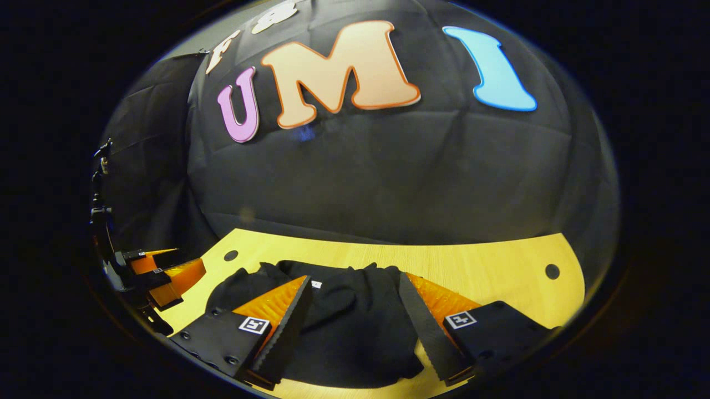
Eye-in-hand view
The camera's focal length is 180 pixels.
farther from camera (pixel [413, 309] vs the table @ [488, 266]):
the table @ [488, 266]
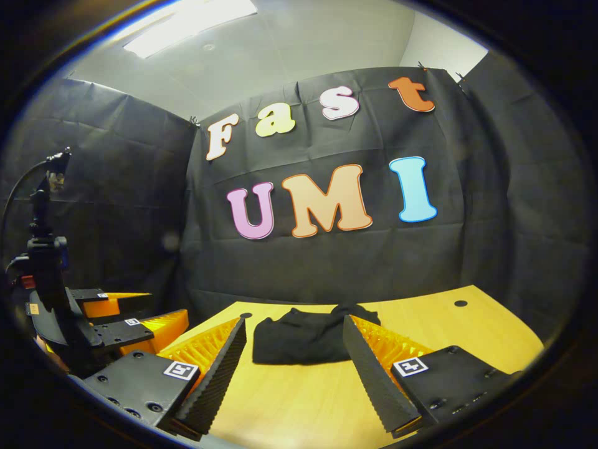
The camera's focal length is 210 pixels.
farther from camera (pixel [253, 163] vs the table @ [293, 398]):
pixel [253, 163]
